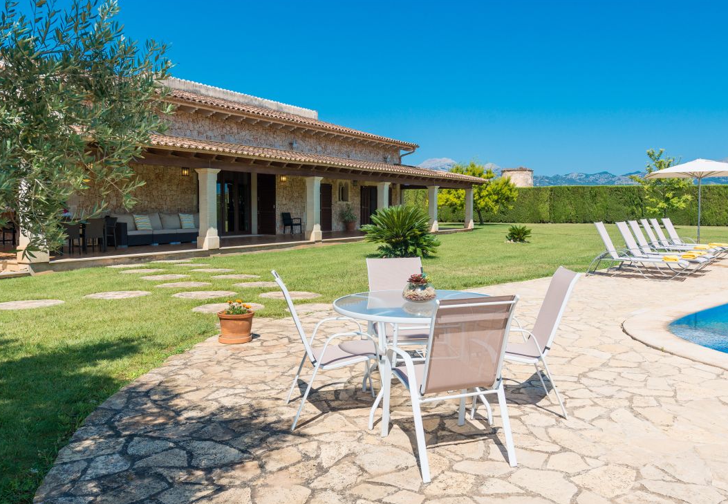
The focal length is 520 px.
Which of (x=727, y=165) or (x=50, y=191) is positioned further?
(x=727, y=165)

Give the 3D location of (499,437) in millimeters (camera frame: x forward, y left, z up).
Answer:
(3509, -917, -1253)

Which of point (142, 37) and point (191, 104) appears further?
point (191, 104)

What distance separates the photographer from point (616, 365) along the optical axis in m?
4.99

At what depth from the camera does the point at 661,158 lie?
23.7 m

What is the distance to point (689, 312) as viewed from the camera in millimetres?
7184

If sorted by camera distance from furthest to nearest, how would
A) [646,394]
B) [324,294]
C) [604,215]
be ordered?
[604,215]
[324,294]
[646,394]

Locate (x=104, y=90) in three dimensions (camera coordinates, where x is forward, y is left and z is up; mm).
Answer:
(2665, 1314, 822)

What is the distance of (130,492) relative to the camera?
2.87 m

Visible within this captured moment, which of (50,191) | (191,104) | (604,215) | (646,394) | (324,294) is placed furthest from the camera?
(604,215)

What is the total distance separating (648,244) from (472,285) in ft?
19.9

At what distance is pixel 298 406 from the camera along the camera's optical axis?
13.4ft

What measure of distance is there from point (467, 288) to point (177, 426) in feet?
22.0

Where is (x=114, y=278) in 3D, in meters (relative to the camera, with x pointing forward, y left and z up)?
(10.67, 4.99, -0.53)

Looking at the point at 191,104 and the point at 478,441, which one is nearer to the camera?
the point at 478,441

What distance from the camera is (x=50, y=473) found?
10.1 ft

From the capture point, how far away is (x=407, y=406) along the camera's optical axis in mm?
4092

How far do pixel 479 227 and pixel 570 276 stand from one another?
1041 inches

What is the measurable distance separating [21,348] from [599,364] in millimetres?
5885

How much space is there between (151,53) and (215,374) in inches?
117

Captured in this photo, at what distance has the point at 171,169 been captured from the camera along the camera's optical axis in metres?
17.5

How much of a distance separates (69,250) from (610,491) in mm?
14461

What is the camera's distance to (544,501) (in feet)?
8.80
